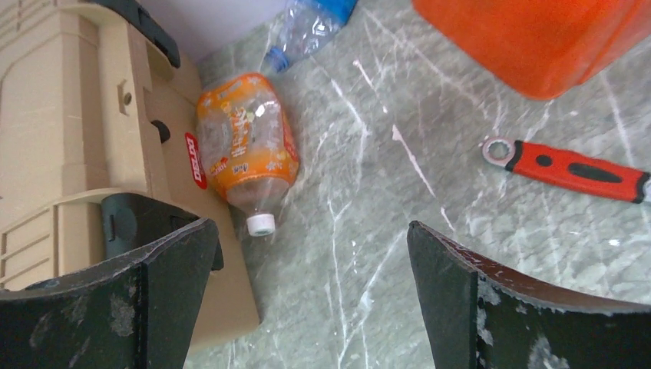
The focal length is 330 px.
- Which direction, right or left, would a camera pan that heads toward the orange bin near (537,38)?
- right
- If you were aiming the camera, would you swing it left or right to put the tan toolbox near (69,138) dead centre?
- left
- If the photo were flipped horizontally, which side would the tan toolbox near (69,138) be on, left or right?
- right
